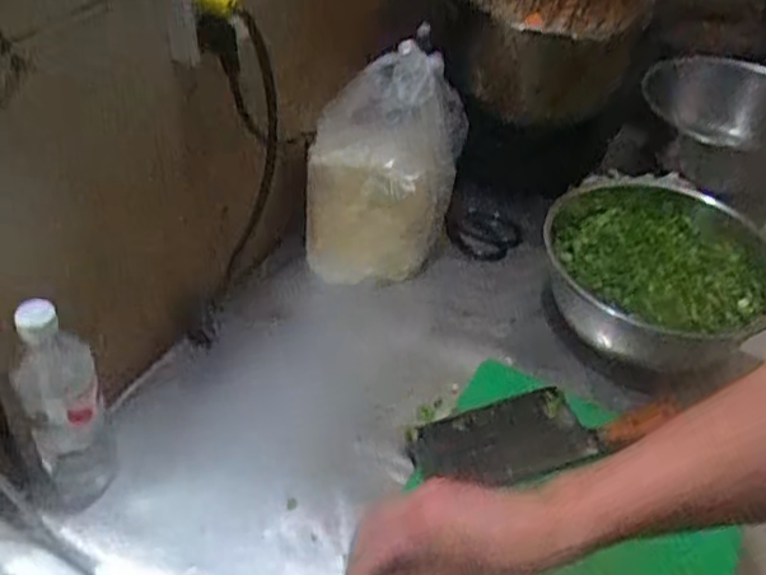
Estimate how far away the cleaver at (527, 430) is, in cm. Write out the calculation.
Endpoints: (423, 475), (672, 397)
True span ≈ 29.6 cm
Apparent span = √((672 - 423)² + (475 - 397)²) = 261 px
Focal length ≈ 760 px
Depth = focal length × true span / apparent span = 760 × 29.6 / 261 = 86.2 cm
